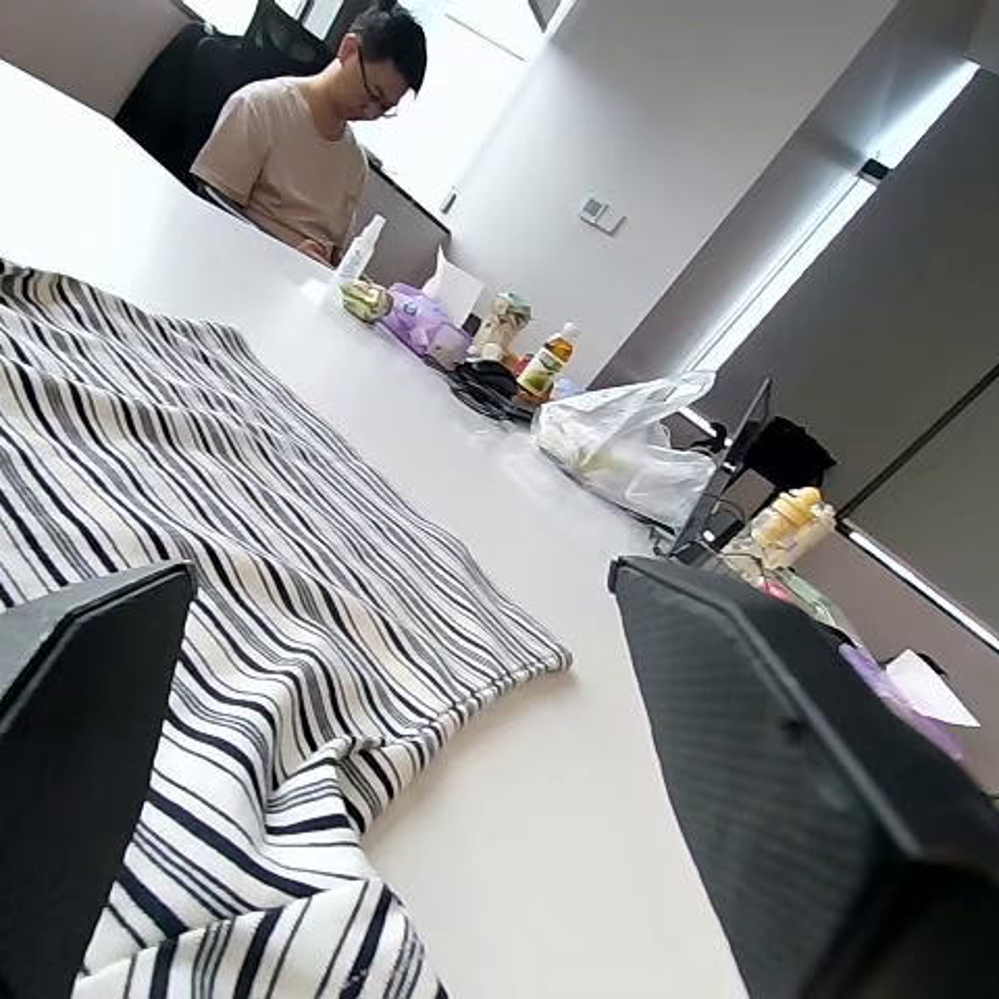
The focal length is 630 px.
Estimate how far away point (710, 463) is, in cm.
85.0
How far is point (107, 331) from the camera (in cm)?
33.6
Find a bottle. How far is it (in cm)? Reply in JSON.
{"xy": [546, 365], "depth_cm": 116.3}
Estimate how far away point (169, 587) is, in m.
0.093
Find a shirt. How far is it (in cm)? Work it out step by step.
Position in the image: (296, 177)
Endpoints: (224, 109), (353, 211)
Size in pixels = sqrt((353 - 224)**2 + (211 - 109)**2) = 164 px
Real size ~ 38.9 cm
Depth = focal length * real size / size in pixels = 630 * 38.9 / 164 = 149.4 cm
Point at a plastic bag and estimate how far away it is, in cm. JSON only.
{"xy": [606, 436], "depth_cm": 87.5}
